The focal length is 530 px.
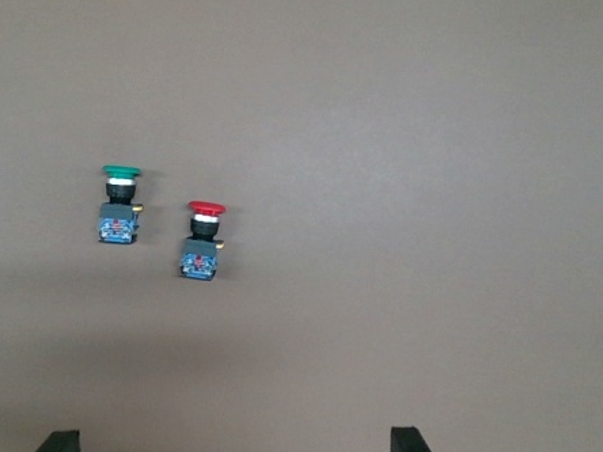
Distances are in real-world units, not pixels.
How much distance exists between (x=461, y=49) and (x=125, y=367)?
19.37 inches

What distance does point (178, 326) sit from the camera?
0.555 m

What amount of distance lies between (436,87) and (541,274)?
232 millimetres

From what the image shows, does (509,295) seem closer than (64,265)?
No

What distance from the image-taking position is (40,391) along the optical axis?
545mm

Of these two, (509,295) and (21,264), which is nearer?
(21,264)

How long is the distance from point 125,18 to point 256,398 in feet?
1.395

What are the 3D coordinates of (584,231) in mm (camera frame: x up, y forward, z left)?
(-6, 585, -306)

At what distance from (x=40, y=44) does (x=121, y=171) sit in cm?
16.2

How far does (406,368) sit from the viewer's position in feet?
1.889

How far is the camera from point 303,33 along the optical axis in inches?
21.85

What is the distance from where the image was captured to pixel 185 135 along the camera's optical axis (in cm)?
55.0

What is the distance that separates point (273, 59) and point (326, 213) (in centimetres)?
17.1

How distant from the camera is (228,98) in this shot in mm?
552

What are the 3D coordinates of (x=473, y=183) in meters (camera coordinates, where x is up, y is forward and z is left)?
(0.044, 0.574, -0.183)

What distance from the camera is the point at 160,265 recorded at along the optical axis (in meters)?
0.552

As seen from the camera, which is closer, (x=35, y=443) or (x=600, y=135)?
(x=35, y=443)

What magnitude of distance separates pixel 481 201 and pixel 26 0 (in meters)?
0.522

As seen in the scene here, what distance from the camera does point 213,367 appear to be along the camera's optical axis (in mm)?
559

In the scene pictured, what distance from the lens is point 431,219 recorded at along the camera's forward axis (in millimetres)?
573

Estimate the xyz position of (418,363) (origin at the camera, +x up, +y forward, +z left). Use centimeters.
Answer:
(-15.0, 57.7, -12.8)
